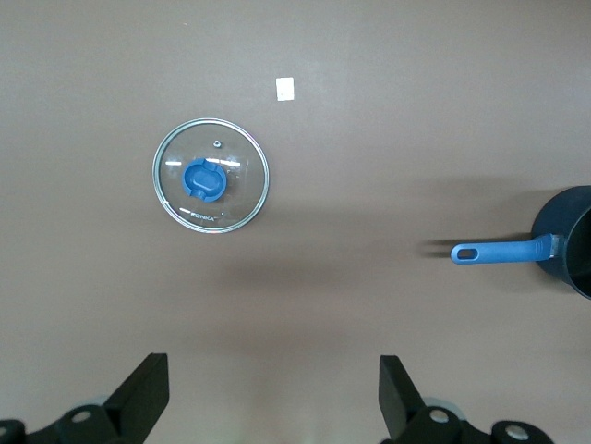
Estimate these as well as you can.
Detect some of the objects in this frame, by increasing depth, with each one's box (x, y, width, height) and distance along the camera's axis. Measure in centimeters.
1. glass pot lid: [152, 118, 117, 115]; 49.2 cm
2. blue saucepan: [451, 186, 140, 113]; 50.5 cm
3. white paper square: [276, 78, 19, 23]; 51.0 cm

